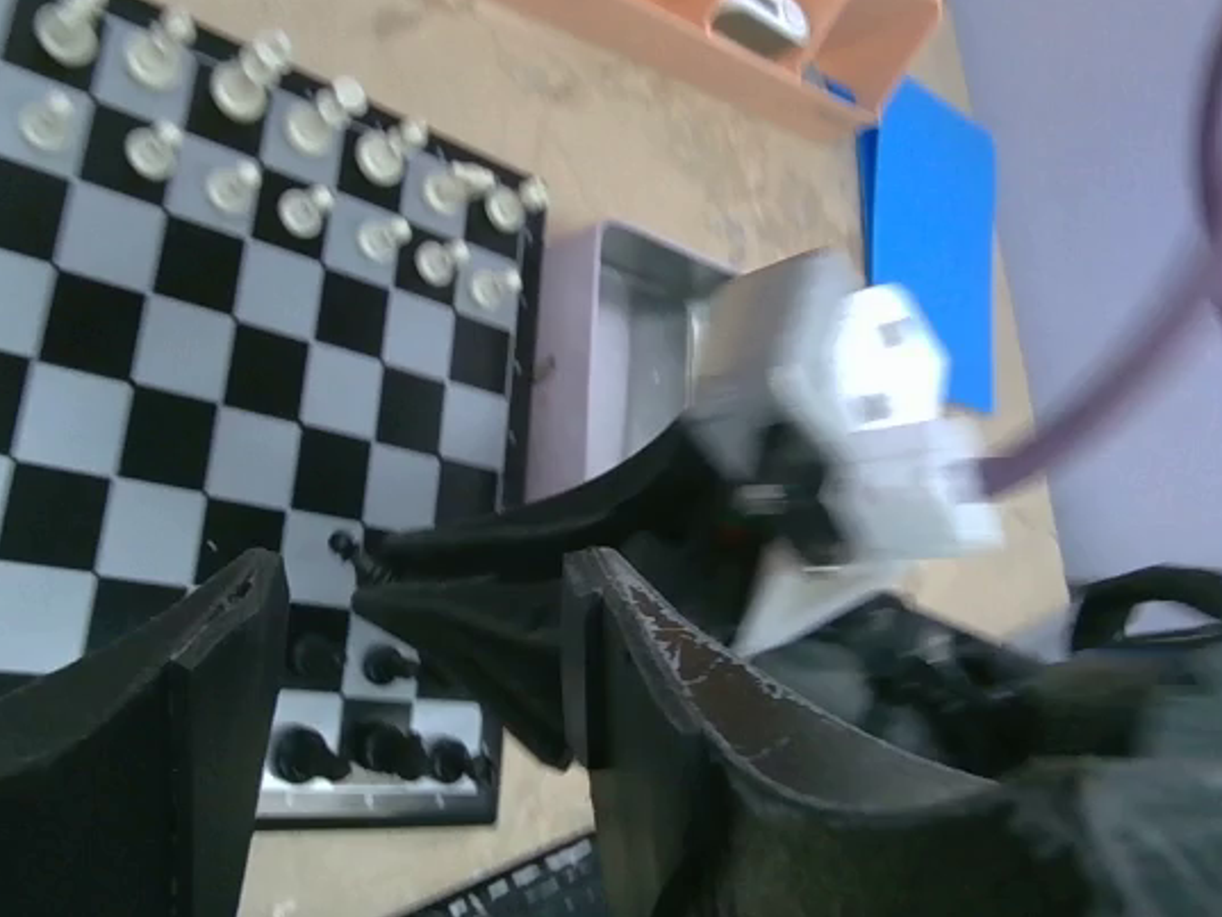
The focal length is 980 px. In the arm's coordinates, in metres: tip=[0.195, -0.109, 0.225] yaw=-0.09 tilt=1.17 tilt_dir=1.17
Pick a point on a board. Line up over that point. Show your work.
Board: at (67, 383)
Where the gripper would land: (72, 602)
Error right in the image ≈ -0.009 m
Error up in the image ≈ 0.069 m
Image right, in the arm's axes = (cos(yaw), sin(yaw)) = (cos(-0.09), sin(-0.09)) = (0.996, -0.090)
Image up, in the arm's axes = (-sin(yaw), cos(yaw)) = (0.090, 0.996)
Move = error right * image right + error up * image up = -0.009 * (0.996, -0.090) + 0.069 * (0.090, 0.996) = (-0.003, 0.070) m
Goal = tip + move = (0.195, -0.109) + (-0.003, 0.070) = (0.192, -0.039) m
Distance to move = sqrt((-0.003)^2 + 0.070^2) = 0.070 m
Lined up already (within 0.02 m)? 0.070 >= 0.02, so no
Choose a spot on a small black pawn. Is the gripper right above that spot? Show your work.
Small black pawn: at (397, 672)
Where the gripper would land: (72, 602)
Error right in the image ≈ 0.117 m
Error up in the image ≈ -0.022 m
Image right, in the arm's axes = (cos(yaw), sin(yaw)) = (cos(-0.09), sin(-0.09)) = (0.996, -0.090)
Image up, in the arm's axes = (-sin(yaw), cos(yaw)) = (0.090, 0.996)
Move = error right * image right + error up * image up = 0.117 * (0.996, -0.090) + (-0.022) * (0.090, 0.996) = (0.115, -0.032) m
Goal = tip + move = (0.195, -0.109) + (0.115, -0.032) = (0.310, -0.141) m
Distance to move = sqrt(0.115^2 + (-0.032)^2) = 0.119 m
Lined up (within 0.02 m)? 0.119 >= 0.02, so no
